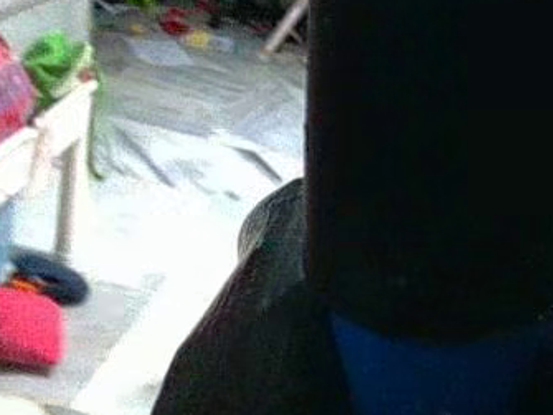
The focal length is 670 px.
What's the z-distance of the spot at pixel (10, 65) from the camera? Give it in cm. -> The camera is 101.1 centimeters from the spot at pixel (10, 65).
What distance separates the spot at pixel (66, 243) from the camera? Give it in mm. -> 1367 millimeters or so.
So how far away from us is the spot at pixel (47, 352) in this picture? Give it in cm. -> That's 117.1 centimeters.
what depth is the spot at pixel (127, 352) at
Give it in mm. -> The depth is 1252 millimeters.
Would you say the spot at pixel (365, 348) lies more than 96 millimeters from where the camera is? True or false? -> False.
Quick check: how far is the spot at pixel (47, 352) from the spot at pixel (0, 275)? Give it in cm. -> ~25.1 centimeters
